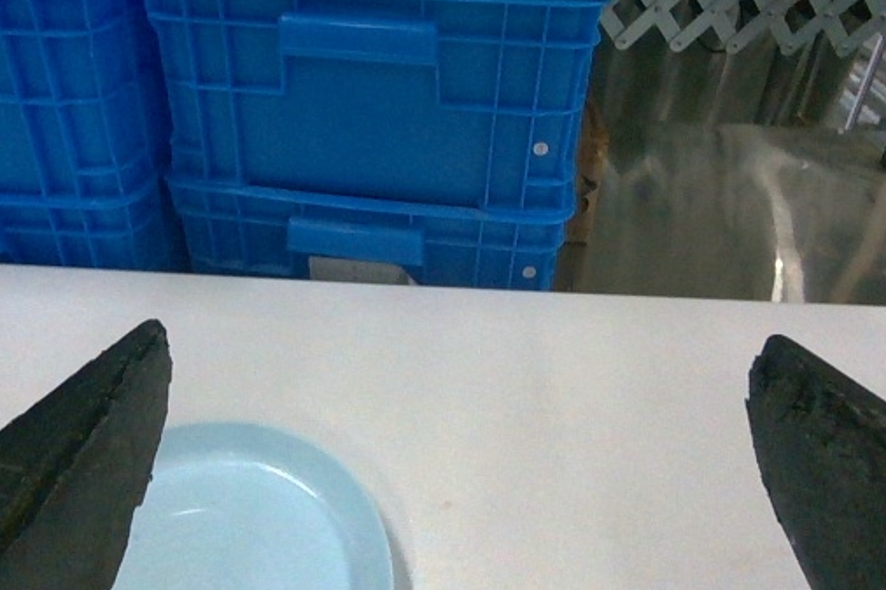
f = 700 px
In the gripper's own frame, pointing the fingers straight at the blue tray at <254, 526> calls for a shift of 8 centimeters left and 25 centimeters down.
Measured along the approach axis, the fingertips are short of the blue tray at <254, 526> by 14 centimeters.
